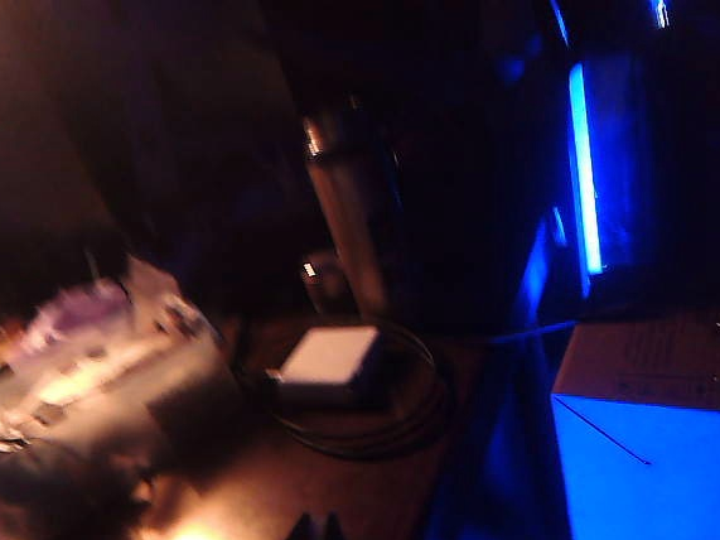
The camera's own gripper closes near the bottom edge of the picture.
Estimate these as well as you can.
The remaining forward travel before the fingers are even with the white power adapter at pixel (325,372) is 326 mm.
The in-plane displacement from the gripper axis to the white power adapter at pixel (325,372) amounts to 36 mm left and 229 mm down.
